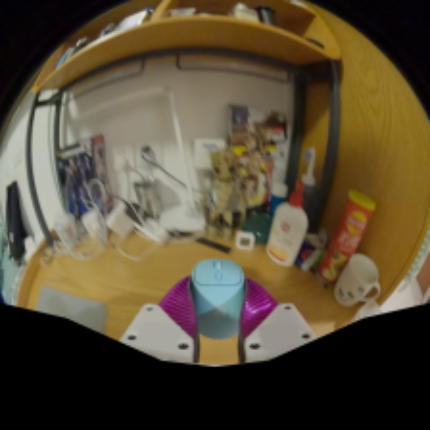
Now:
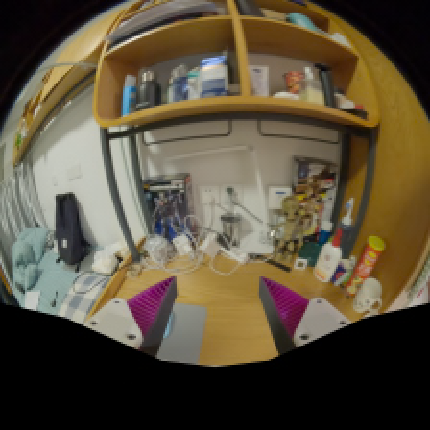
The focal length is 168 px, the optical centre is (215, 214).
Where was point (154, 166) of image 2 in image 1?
[72, 131]
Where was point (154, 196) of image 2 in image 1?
[65, 165]
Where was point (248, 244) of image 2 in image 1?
[171, 219]
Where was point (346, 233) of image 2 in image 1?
[309, 195]
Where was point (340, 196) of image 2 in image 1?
[296, 155]
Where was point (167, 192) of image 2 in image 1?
[76, 158]
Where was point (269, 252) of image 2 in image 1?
[199, 227]
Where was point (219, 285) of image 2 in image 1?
[126, 273]
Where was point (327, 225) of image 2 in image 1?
[280, 189]
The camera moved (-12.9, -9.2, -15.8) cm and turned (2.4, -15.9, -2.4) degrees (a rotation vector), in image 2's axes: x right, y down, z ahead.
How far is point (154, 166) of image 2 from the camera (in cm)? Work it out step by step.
In image 1: (72, 131)
Lens distortion: too large to triangulate
Depth by eye ~ 67.4 cm
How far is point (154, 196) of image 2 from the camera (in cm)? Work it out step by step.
In image 1: (65, 165)
Lens distortion: too large to triangulate
Depth by eye ~ 64.9 cm
